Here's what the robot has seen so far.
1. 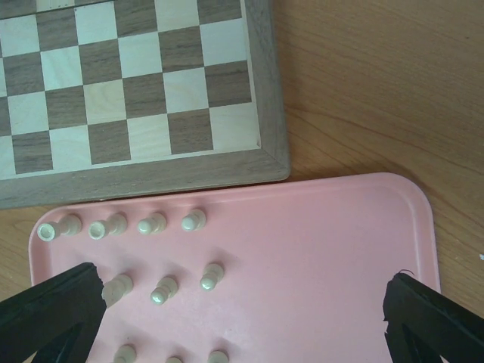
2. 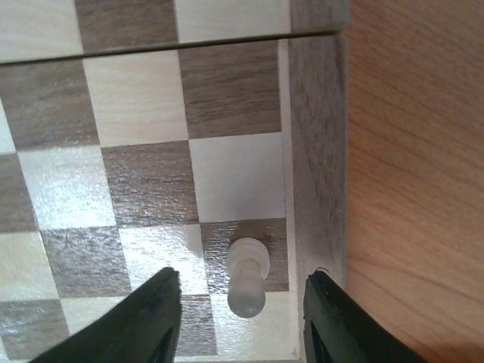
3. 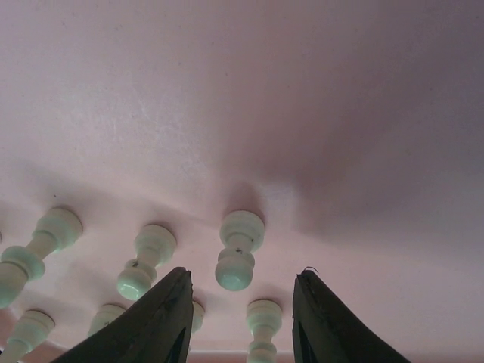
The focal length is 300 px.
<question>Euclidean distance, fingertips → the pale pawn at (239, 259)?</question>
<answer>0.4 inches</answer>
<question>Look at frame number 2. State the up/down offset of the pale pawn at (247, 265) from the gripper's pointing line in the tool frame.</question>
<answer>up by 0.3 inches</answer>
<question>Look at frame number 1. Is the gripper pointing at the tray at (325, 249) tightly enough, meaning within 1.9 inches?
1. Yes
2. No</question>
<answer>2. No</answer>
